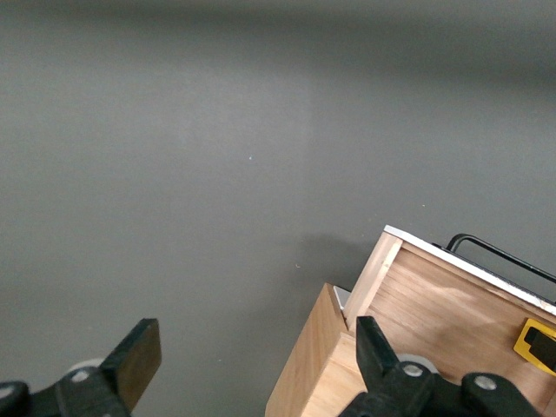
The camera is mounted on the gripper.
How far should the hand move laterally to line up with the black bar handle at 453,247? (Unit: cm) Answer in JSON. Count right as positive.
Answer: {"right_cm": 22.8}
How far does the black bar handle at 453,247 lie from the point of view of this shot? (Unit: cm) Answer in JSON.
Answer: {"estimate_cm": 42.4}
